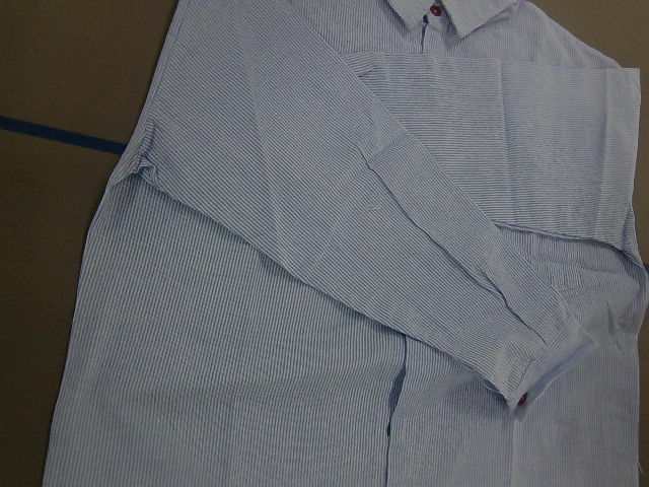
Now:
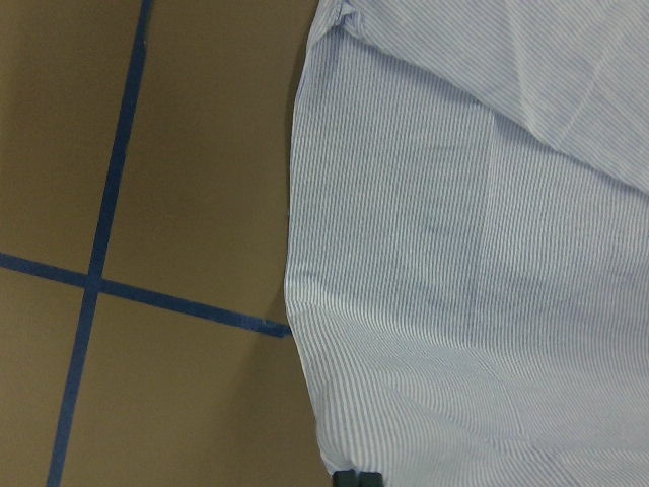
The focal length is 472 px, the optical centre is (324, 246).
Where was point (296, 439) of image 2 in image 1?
out of view
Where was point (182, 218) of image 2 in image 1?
out of view
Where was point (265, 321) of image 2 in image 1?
out of view
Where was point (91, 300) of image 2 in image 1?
out of view
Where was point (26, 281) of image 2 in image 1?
out of view
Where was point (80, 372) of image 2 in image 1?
out of view
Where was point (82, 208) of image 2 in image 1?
out of view
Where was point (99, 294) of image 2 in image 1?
out of view
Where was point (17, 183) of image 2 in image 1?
out of view
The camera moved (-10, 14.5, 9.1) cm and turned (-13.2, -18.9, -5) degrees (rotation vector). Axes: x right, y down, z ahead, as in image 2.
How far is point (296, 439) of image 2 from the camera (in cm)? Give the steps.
Match in image 1: out of view, so can't triangulate
Depth ≈ 33.2 cm
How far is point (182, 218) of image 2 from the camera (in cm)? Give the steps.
Match in image 1: out of view, so can't triangulate
Depth ≈ 32.0 cm
